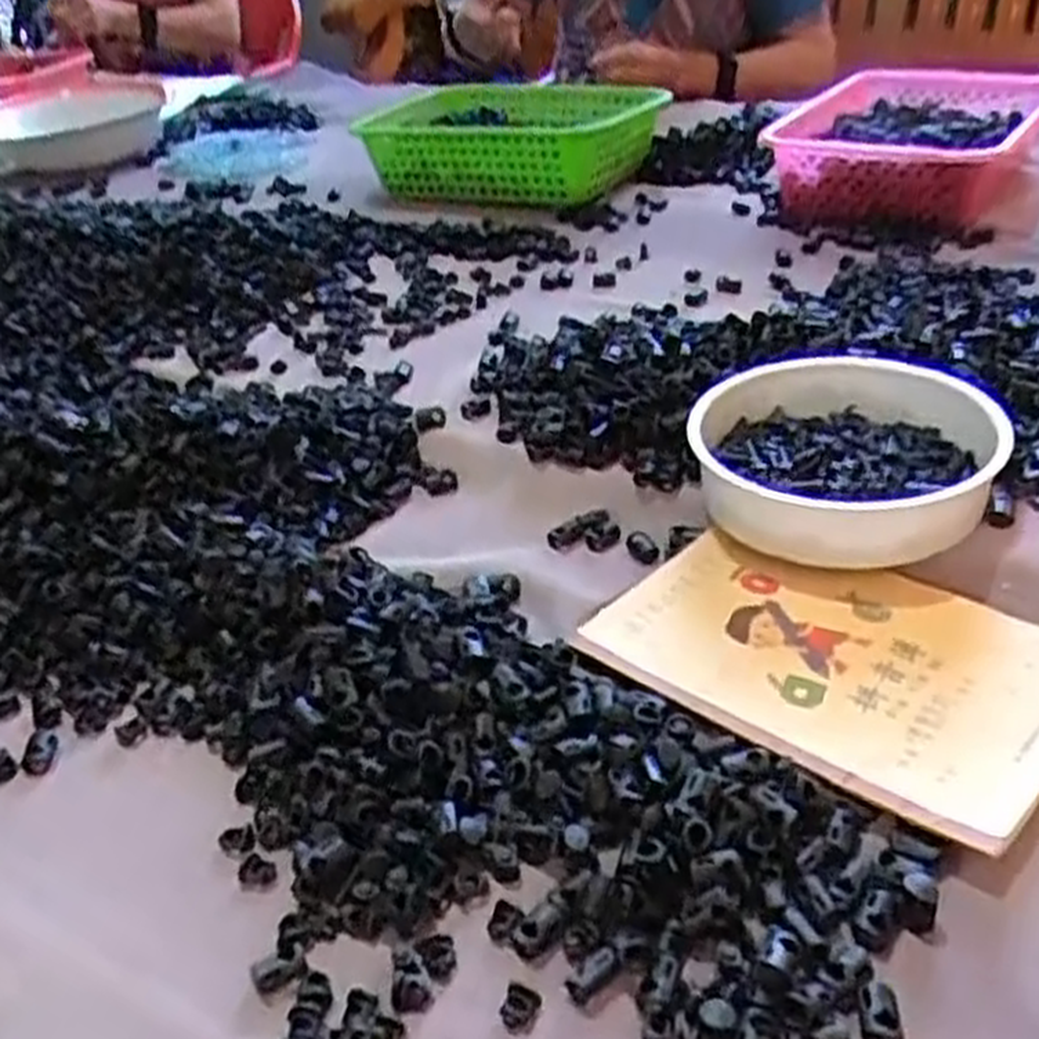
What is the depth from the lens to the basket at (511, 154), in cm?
111.4
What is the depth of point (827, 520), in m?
0.568
